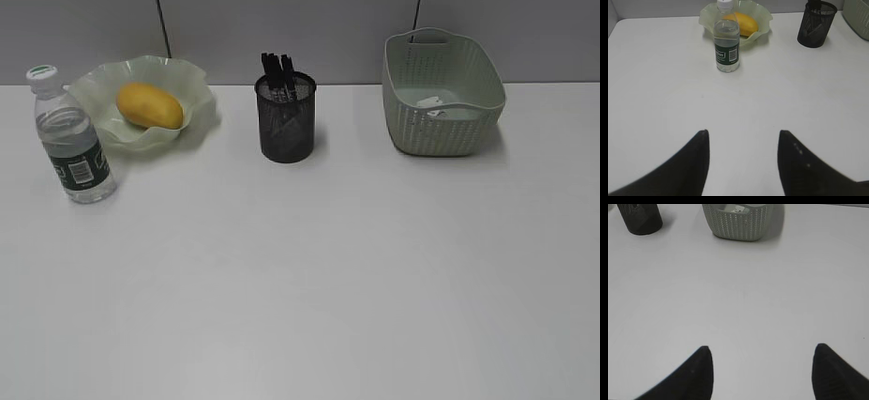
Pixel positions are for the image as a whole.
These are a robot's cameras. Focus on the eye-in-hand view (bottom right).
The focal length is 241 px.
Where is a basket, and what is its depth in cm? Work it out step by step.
Position in the image: (742, 226)
Edge pixels: (707, 222), (771, 222)
Size in the image = 771 - 707 = 64 px
Real size ≈ 13.7 cm
Distance from the camera = focal length · real size / size in the image = 241 · 13.7 / 64 = 51.6 cm
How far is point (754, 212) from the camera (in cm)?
48.2
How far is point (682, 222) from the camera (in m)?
0.580
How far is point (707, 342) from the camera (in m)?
0.380
